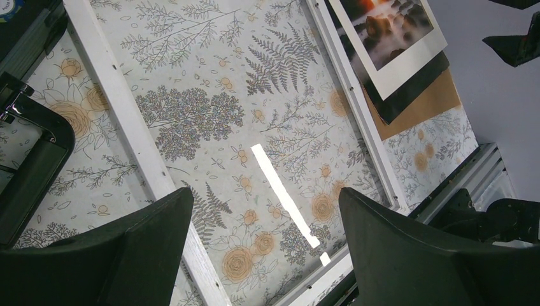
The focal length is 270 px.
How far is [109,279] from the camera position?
71 mm

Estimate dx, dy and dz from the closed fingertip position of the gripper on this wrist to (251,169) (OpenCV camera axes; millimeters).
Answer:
(-23, -2, 206)

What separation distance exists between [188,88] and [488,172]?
71.0 cm

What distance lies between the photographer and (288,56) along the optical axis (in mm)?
409

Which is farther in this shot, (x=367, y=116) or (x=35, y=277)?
(x=367, y=116)

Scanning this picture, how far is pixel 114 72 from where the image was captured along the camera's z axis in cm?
27.0

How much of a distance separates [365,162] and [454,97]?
0.343 m

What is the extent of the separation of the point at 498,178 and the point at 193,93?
2.450ft

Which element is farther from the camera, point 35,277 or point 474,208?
point 474,208

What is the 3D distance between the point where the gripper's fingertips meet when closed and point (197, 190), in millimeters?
189

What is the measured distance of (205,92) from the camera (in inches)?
13.34

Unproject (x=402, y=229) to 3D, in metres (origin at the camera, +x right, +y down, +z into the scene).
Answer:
(0.041, 0.023, 0.086)

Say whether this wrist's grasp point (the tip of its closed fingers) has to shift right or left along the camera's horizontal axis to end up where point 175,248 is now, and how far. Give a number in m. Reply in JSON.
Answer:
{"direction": "left", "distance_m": 0.040}

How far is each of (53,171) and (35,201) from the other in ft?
0.092

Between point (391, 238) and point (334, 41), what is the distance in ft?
1.318

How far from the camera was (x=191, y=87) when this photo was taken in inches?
13.05

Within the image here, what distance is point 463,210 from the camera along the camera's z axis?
1.723 ft

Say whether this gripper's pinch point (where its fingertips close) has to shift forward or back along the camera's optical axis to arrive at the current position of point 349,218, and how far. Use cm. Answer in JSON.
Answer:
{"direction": "back", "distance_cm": 1.8}

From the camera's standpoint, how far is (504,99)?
0.639m

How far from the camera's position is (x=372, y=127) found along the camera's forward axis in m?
0.440

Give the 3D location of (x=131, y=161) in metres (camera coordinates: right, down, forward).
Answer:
(-0.148, 0.006, 0.288)

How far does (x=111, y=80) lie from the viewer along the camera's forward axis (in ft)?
0.878

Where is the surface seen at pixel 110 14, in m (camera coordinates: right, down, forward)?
(-0.177, -0.156, 0.298)

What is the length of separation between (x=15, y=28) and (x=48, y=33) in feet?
0.091

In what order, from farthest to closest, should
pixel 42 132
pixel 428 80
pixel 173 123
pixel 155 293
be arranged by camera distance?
pixel 428 80 > pixel 173 123 > pixel 42 132 > pixel 155 293

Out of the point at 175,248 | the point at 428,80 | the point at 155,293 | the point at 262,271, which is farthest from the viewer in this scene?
the point at 428,80

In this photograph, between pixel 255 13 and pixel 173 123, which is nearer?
pixel 173 123
